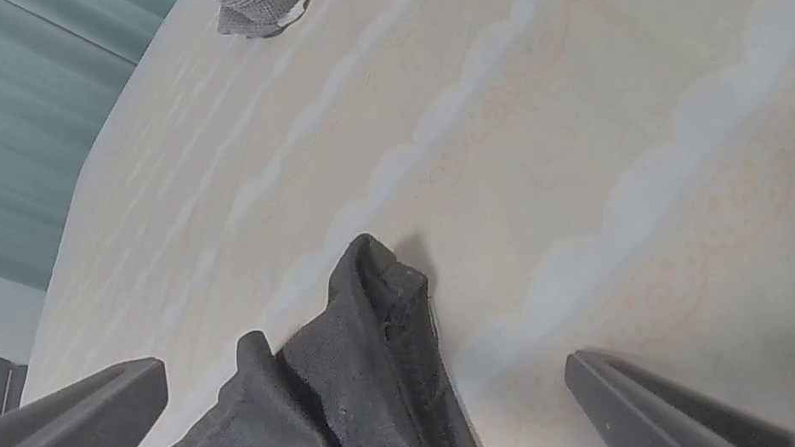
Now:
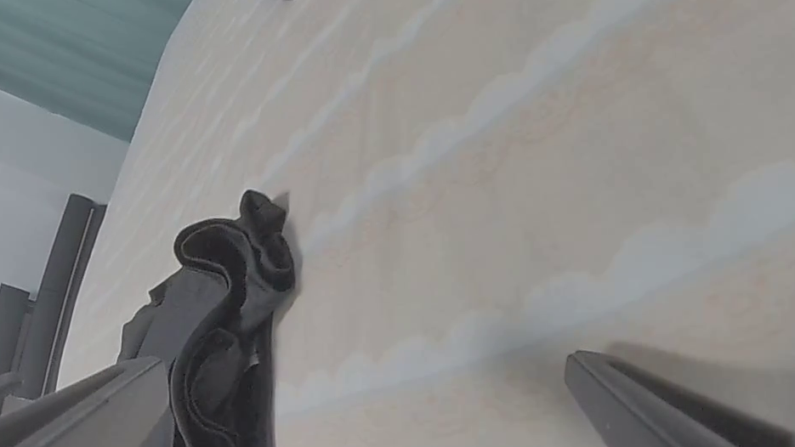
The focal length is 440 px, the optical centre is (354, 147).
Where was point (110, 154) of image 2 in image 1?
[23, 305]
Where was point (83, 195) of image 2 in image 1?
out of view
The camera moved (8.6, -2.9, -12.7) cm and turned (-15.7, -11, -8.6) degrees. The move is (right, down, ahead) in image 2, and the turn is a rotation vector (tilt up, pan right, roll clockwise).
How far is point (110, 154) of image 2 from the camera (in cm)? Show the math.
In image 1: (23, 305)
Lens distortion: too large to triangulate
Depth by eye ≈ 262.0 cm
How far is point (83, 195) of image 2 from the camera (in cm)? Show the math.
In image 1: out of view, so can't triangulate
Depth by eye ≈ 240.4 cm
